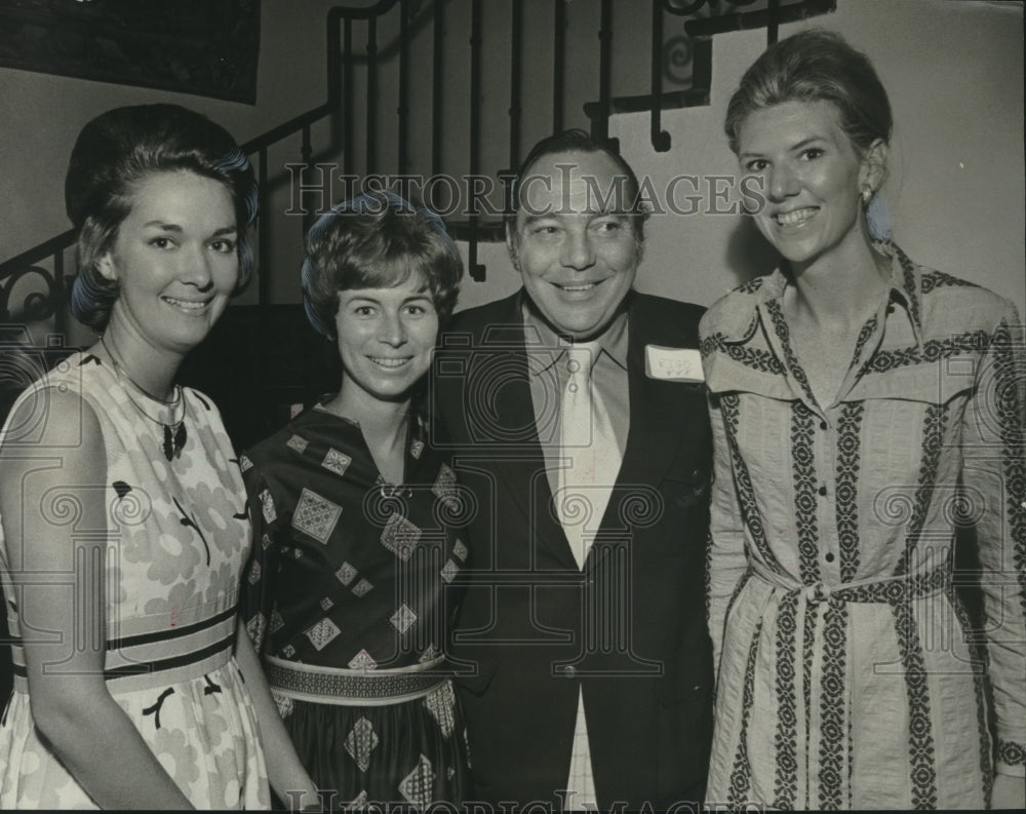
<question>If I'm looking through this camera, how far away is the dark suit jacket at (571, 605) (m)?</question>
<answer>roughly 1.642 m</answer>
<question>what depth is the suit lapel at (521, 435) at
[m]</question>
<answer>roughly 1.664 m</answer>
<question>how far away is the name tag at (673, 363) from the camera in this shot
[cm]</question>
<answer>roughly 166.7 cm</answer>
